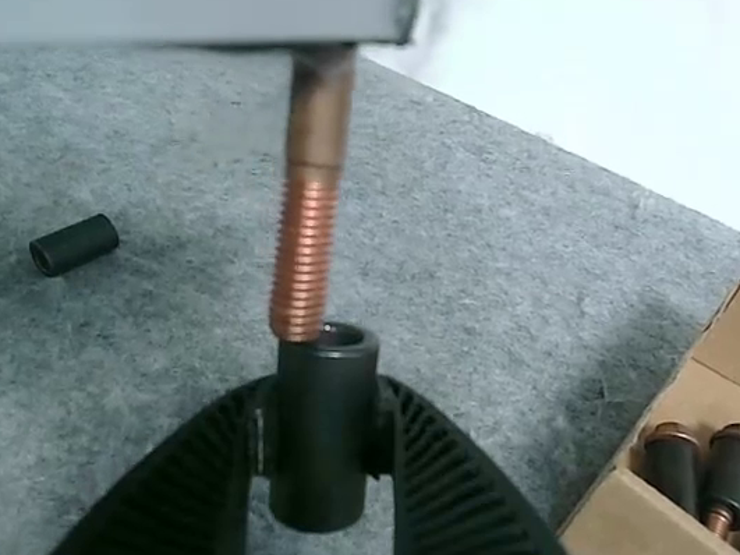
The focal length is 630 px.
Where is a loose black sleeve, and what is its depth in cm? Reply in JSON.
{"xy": [74, 246], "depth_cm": 27.8}
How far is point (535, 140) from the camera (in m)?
0.466
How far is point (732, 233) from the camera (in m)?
0.412
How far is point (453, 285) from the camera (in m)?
0.321
